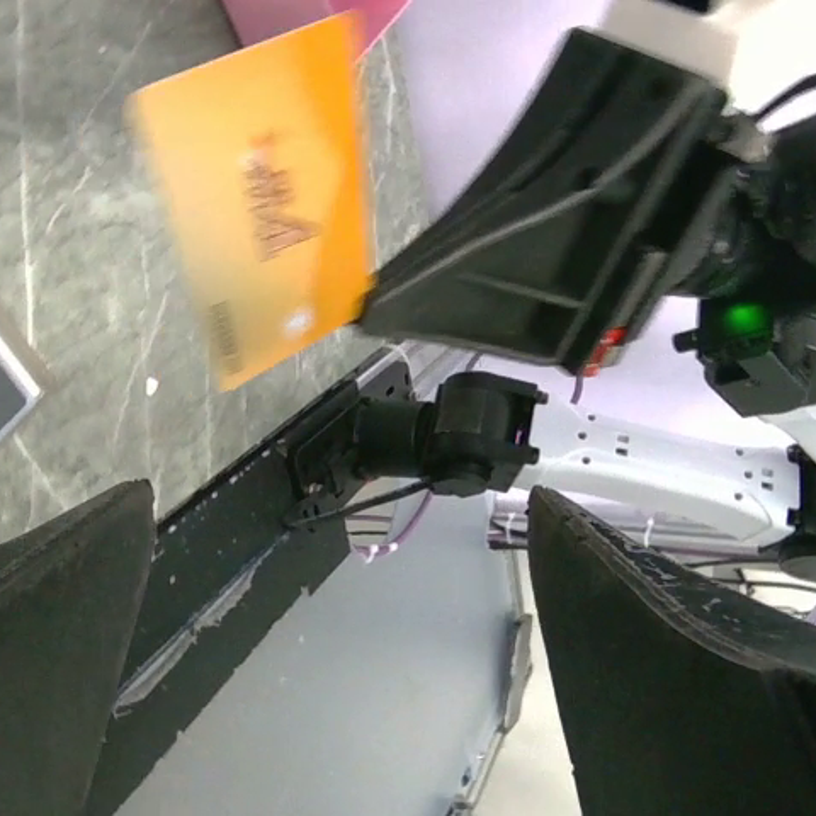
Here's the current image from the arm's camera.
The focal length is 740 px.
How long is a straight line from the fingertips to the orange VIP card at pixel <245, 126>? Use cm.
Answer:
8.2
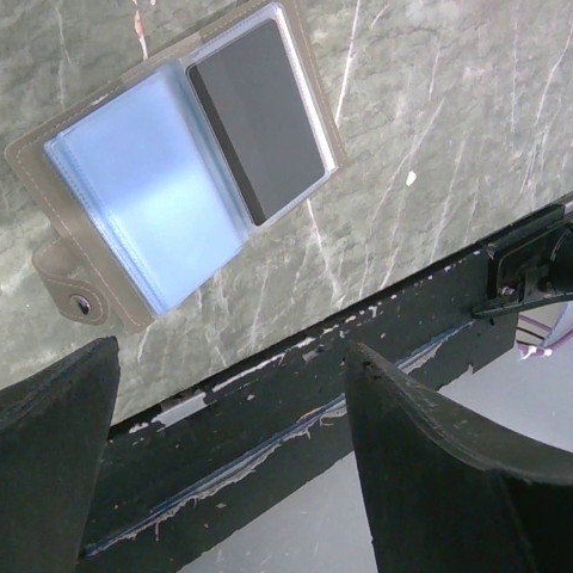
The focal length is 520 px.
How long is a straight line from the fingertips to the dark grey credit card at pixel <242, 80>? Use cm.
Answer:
14.7
